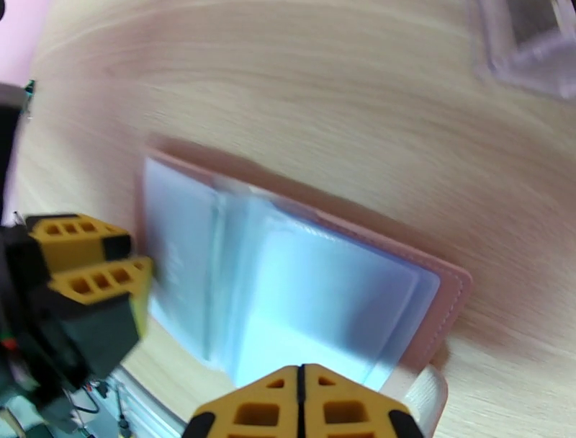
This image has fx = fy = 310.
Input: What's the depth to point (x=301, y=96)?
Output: roughly 10.4 cm
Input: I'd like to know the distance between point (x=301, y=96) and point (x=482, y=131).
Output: roughly 6.5 cm
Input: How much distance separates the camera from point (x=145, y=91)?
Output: roughly 13.8 cm
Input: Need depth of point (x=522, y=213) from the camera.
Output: roughly 7.8 cm
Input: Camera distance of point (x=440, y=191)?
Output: roughly 9.0 cm
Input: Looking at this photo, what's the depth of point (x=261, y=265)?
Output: roughly 11.6 cm
